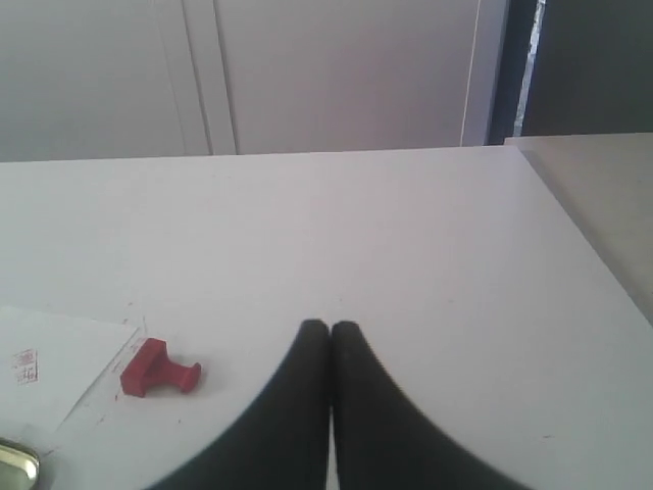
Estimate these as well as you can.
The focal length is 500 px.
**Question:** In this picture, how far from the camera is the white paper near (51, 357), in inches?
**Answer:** 16.1 in from the camera.

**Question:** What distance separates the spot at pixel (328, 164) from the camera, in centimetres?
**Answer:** Maybe 67.4 cm.

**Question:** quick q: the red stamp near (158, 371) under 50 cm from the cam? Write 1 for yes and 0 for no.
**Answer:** 1

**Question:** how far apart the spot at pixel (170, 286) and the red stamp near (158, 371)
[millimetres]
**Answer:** About 107 mm apart.

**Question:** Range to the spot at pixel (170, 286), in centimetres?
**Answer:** I'd estimate 47.5 cm.

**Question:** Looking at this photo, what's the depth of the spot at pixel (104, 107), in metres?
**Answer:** Depth: 0.952 m.

